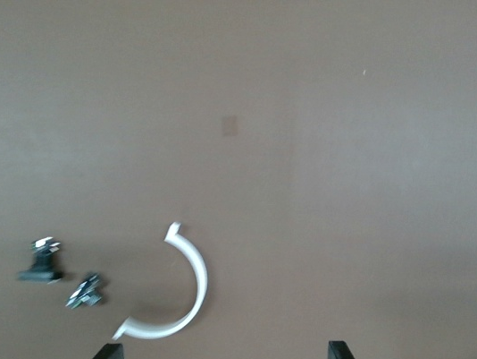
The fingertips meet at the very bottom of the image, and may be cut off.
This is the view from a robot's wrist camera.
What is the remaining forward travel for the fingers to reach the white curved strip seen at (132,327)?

About 35 centimeters.

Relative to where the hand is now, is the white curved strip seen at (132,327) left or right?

I'm going with left.

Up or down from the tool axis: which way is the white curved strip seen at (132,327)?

Go down.

